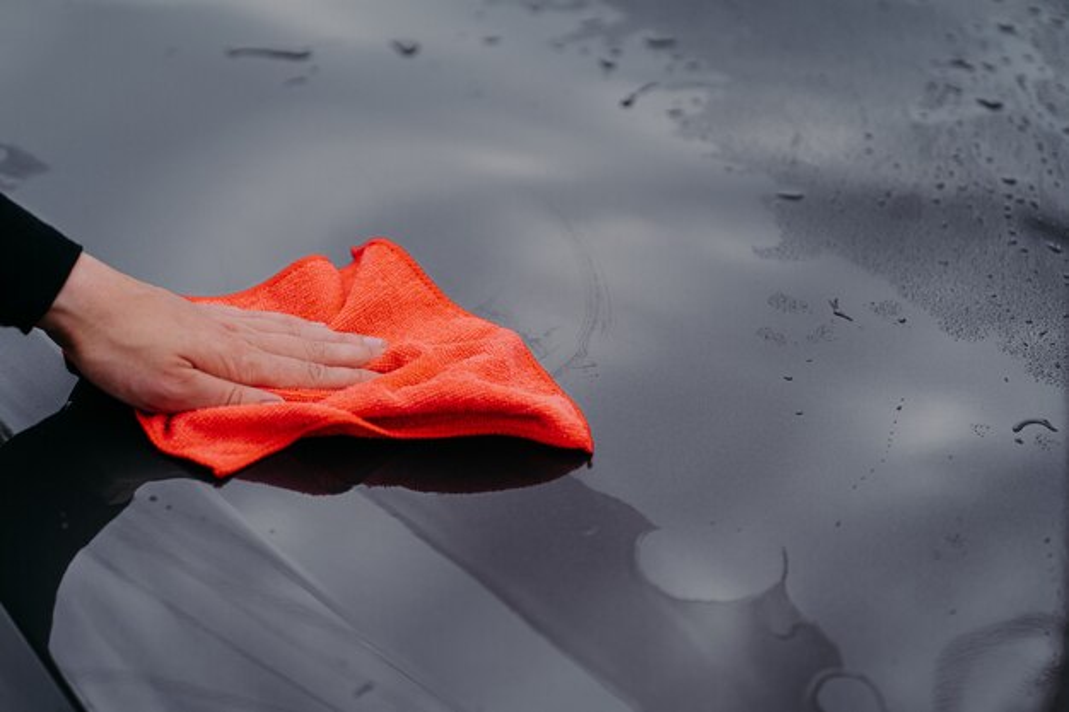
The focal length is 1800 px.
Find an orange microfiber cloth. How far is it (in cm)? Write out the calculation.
Pixel: (412, 383)
Edges: (139, 414), (538, 366)
Apparent size = √((538 − 139)² + (414 − 366)²) = 402 px
Physical size ≈ 21.5 cm
Depth = focal length × physical size / apparent size = 1800 × 21.5 / 402 = 96.3 cm
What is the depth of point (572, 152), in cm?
111.8
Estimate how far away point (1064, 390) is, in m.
0.974
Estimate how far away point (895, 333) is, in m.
1.000
